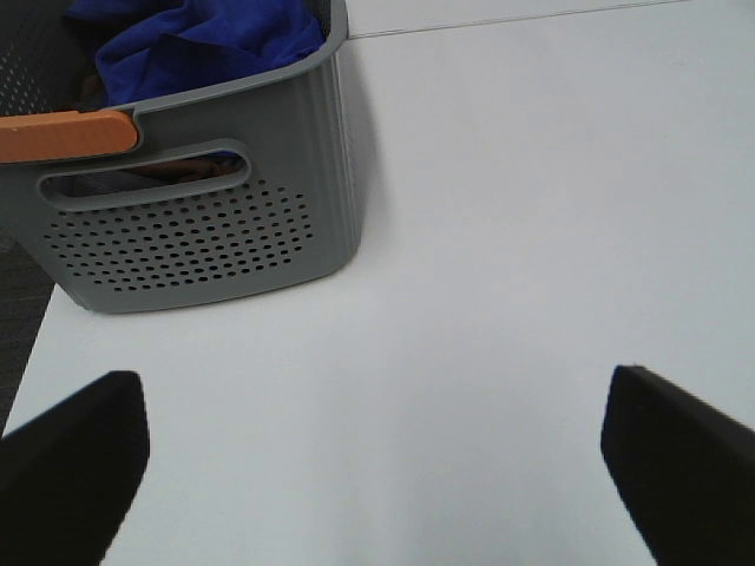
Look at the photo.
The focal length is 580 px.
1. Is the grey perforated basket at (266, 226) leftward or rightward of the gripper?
left
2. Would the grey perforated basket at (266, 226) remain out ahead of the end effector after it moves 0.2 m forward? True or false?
true
